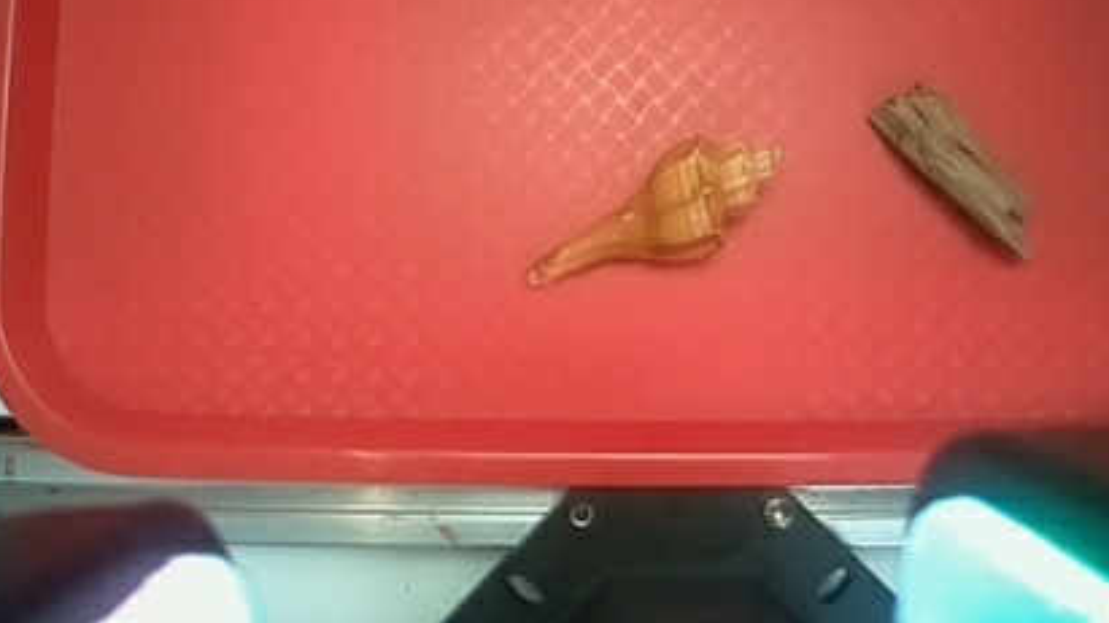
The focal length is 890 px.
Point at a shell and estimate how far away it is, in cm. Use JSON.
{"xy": [662, 211], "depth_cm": 26.8}
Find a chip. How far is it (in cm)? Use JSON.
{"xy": [951, 168], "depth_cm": 27.6}
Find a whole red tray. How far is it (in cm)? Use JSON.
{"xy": [44, 76], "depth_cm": 28.6}
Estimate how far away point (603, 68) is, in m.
0.290
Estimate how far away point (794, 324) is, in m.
0.287
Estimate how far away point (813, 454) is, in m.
0.274
